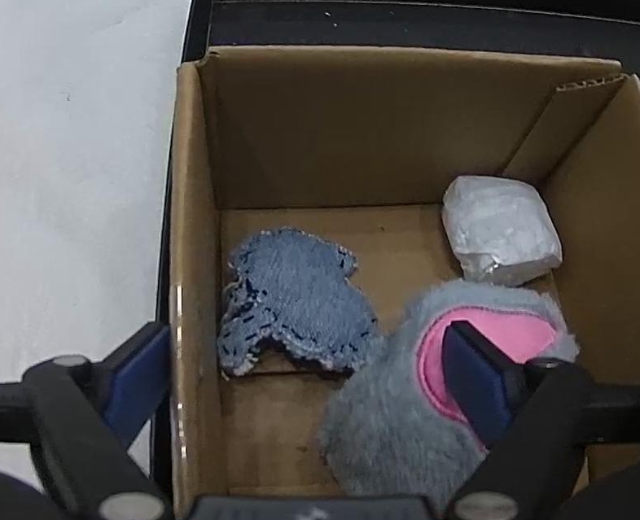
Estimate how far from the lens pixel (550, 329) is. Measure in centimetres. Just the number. 17.9
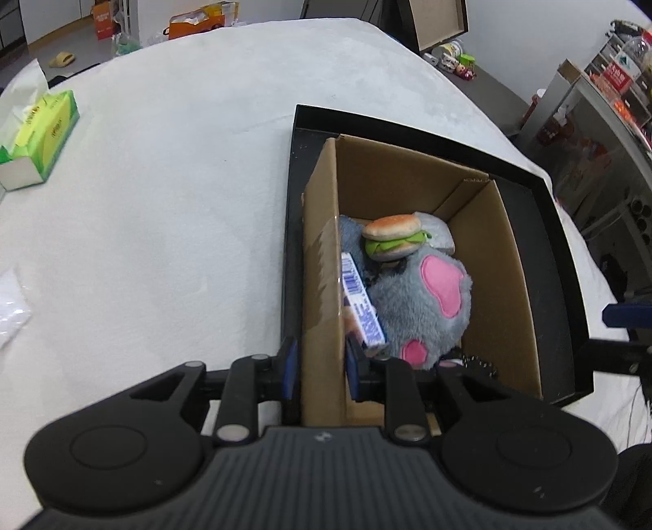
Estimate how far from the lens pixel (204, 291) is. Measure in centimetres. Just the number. 24.2
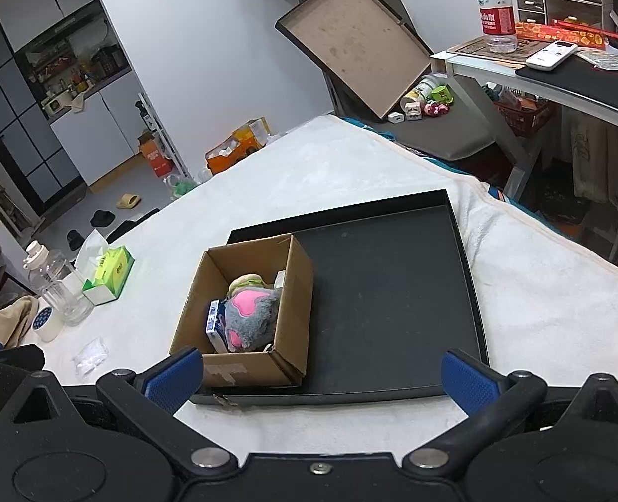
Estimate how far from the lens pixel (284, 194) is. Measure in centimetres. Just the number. 83.8
